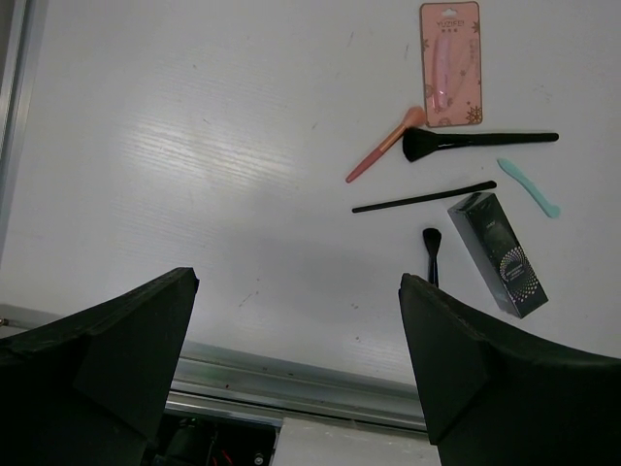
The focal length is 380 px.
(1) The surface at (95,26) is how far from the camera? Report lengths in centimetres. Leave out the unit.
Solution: 38.8
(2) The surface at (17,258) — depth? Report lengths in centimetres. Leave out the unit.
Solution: 40.7
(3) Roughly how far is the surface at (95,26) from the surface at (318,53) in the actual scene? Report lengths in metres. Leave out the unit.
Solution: 0.233
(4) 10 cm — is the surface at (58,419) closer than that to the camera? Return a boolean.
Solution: true
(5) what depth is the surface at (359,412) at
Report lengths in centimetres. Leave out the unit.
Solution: 48.6
